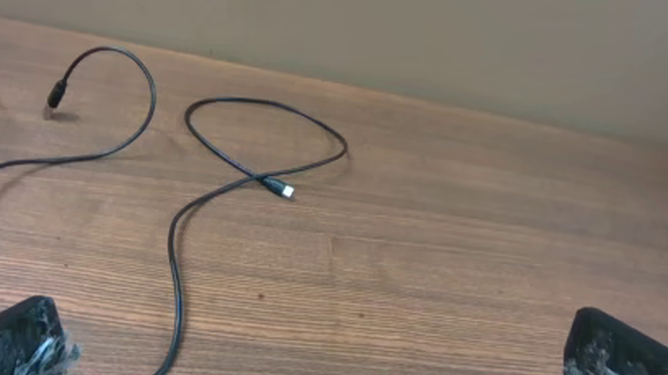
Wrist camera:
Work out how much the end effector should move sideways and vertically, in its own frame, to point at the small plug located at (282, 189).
31 mm to the left; 148 mm down

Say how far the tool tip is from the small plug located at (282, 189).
approx 327 mm

